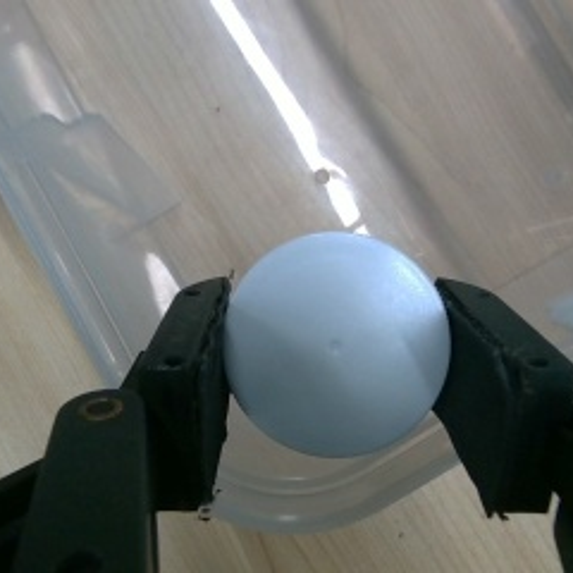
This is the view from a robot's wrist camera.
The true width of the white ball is 3.9 cm.
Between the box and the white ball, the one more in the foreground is the white ball.
